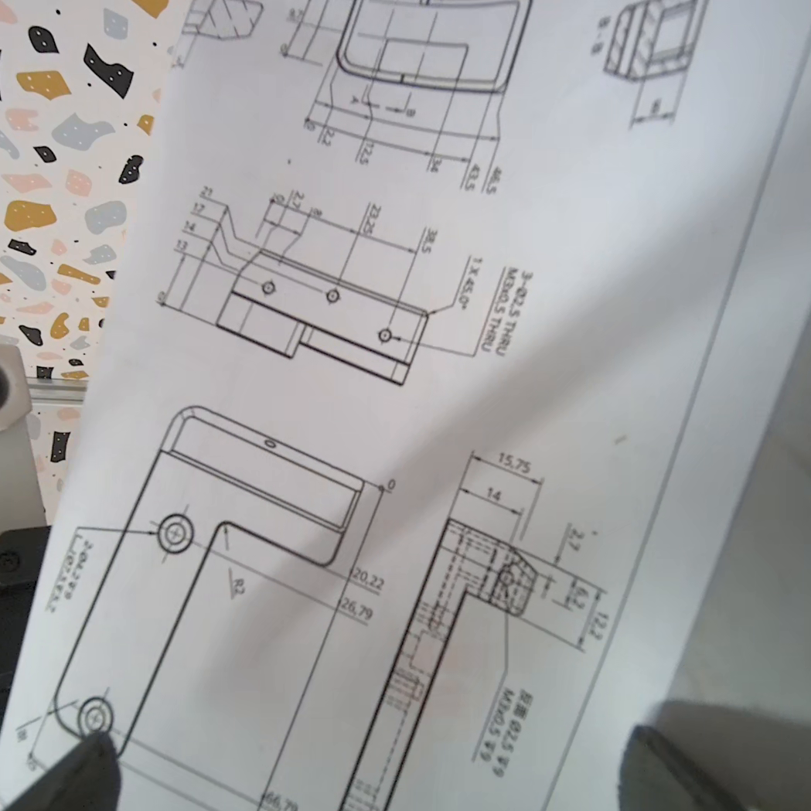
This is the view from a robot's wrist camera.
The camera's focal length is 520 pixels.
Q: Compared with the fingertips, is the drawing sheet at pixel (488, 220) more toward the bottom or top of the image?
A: top
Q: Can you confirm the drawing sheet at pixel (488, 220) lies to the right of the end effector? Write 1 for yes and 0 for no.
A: 1
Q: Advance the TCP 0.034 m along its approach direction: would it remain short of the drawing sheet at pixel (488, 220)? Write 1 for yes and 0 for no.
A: 1
